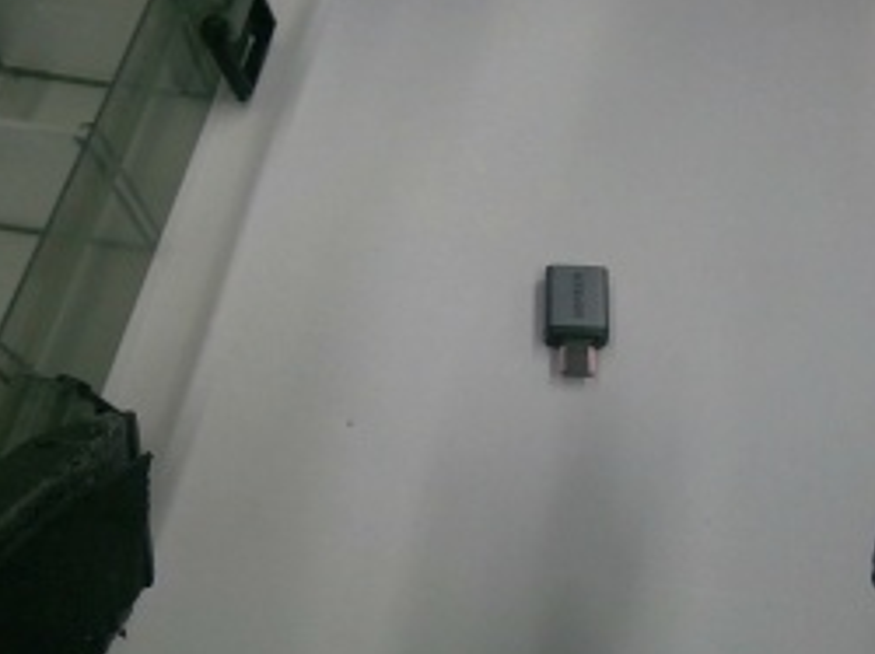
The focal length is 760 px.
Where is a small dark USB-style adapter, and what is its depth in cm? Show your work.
Pixel: (575, 295)
Opposite edges: (575, 267), (575, 375)
Size in the image = 375 - 267 = 108 px
True size ≈ 2.5 cm
Distance = focal length * true size / size in the image = 760 * 2.5 / 108 = 17.6 cm
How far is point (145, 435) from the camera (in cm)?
17.1
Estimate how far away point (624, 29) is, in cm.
21.3
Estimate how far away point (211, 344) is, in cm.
17.9
